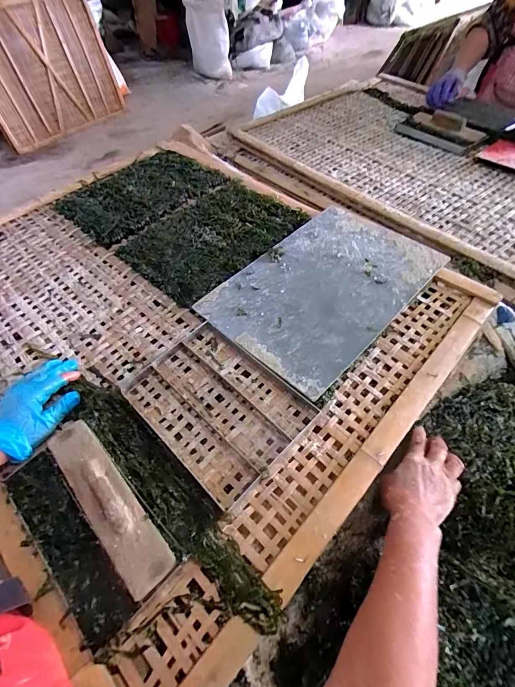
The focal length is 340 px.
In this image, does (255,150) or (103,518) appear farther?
(255,150)

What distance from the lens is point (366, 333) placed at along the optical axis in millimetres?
544

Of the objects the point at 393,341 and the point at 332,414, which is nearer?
the point at 332,414

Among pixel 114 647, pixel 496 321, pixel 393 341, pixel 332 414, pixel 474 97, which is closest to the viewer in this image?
pixel 114 647

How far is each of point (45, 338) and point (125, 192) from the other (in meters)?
0.432

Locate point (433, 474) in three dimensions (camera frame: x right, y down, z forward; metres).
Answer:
(0.232, 0.173, 0.442)

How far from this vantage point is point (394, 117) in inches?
43.29

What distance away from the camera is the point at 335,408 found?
0.493 meters

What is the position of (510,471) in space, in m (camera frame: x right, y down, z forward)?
(0.354, 0.179, 0.470)

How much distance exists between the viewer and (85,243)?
0.745 meters

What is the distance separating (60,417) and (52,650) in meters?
0.269

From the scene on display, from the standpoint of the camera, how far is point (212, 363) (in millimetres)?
548

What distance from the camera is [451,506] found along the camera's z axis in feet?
1.428

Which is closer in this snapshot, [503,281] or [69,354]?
[69,354]

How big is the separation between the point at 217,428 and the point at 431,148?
1.018 m

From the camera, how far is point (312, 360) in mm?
520

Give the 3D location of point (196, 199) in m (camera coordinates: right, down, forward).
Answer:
(-0.146, -0.348, 0.812)

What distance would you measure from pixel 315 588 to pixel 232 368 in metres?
0.324

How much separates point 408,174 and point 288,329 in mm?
656

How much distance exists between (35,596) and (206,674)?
0.206 metres

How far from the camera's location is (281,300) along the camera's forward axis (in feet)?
1.962

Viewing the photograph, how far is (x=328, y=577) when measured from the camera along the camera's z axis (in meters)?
0.458

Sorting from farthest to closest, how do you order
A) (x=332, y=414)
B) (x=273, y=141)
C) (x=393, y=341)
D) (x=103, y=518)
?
1. (x=273, y=141)
2. (x=393, y=341)
3. (x=332, y=414)
4. (x=103, y=518)
